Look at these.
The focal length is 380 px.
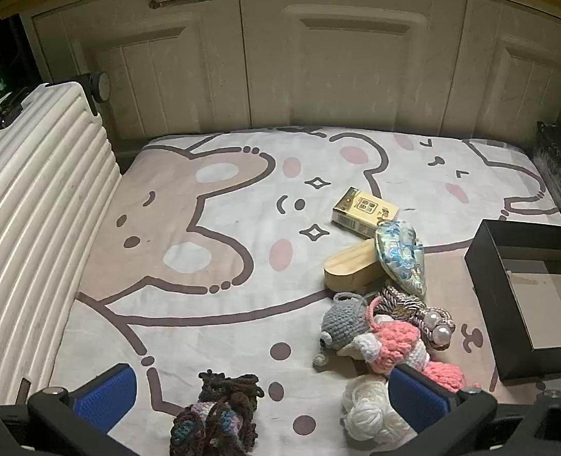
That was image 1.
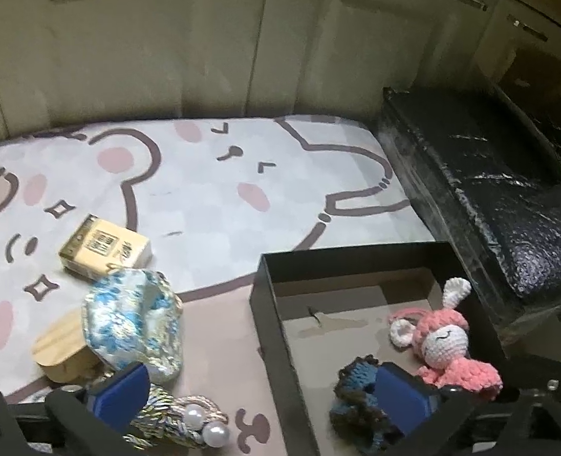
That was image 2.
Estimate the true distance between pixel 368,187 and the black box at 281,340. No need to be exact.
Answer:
Approx. 293 mm.
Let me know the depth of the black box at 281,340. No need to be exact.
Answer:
Approx. 262 mm.
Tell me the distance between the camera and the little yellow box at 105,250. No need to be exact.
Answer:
Approx. 323 mm.
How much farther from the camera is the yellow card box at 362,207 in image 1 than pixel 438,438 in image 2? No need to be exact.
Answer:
420 mm.
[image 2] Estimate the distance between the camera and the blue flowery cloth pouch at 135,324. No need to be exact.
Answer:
Approx. 251 mm.
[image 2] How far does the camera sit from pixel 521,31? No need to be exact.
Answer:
Approx. 496 mm.
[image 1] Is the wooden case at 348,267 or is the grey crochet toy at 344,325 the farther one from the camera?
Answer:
The wooden case.
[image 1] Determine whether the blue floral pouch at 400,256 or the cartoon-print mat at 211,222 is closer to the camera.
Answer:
The blue floral pouch.
